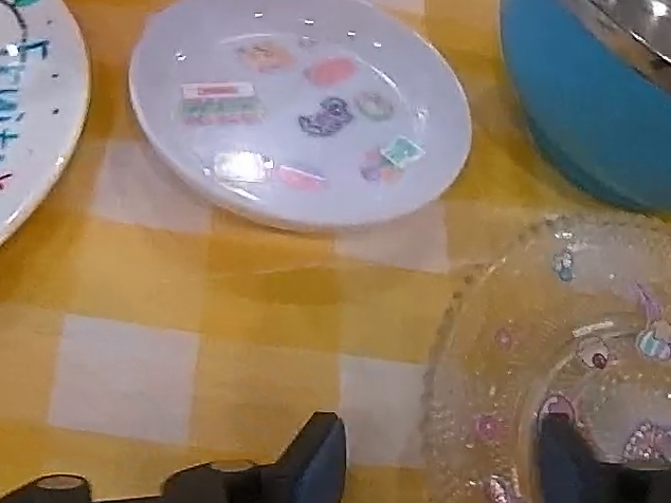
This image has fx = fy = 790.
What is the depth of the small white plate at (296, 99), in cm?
21.1
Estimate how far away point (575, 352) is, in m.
0.199
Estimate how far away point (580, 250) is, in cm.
22.1
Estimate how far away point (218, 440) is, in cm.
15.5
